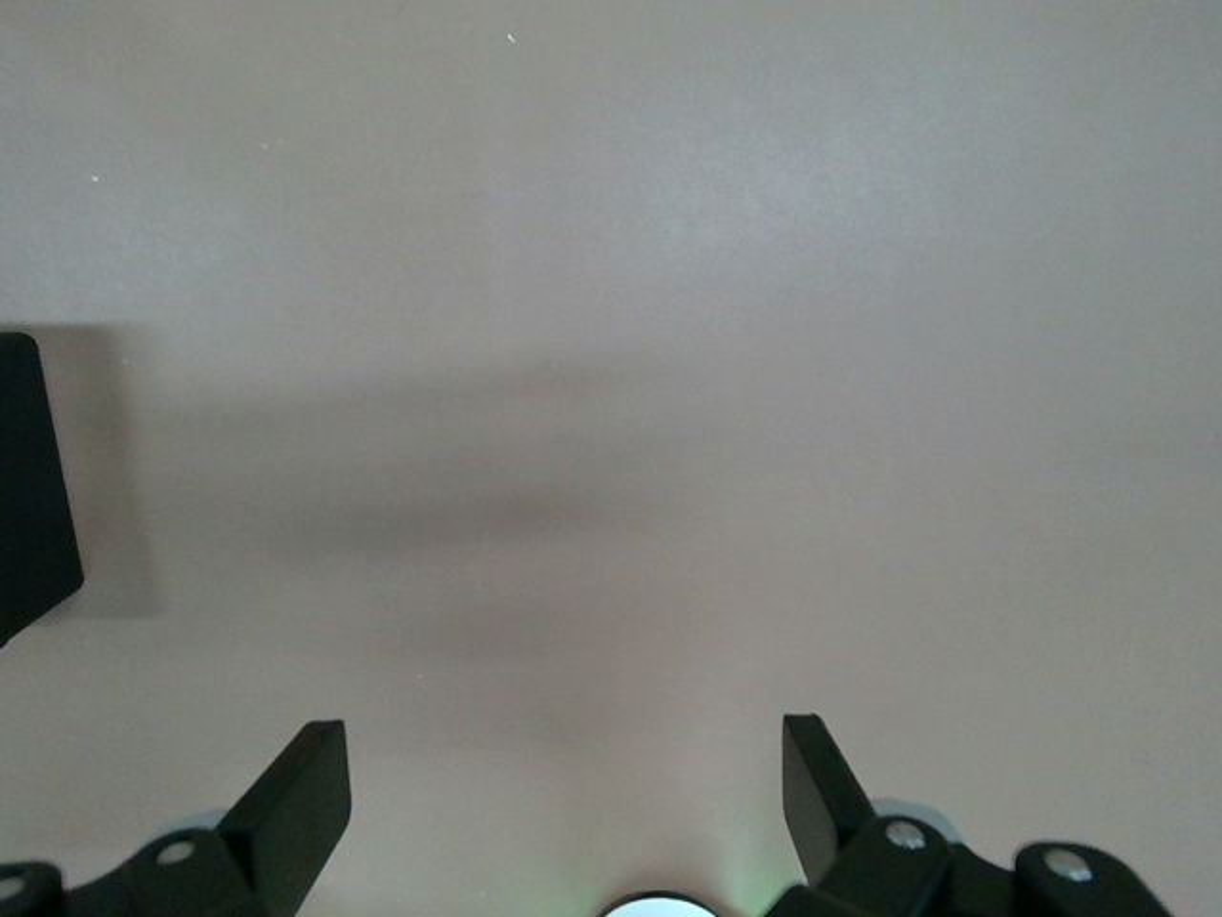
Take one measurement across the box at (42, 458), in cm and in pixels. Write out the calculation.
Actual size ~ 21.0 cm
Edge pixels: (42, 358), (42, 616)
Apparent size = 616 - 358 = 258 px
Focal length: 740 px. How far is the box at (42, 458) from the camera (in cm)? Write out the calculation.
Depth = focal length * actual size / apparent size = 740 * 21.0 / 258 = 60.2 cm
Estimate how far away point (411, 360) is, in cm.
58.7
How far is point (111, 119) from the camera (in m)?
0.55
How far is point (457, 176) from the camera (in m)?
0.55
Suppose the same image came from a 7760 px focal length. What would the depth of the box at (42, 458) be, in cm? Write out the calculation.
Depth = focal length * actual size / apparent size = 7760 * 21.0 / 258 = 631.6 cm
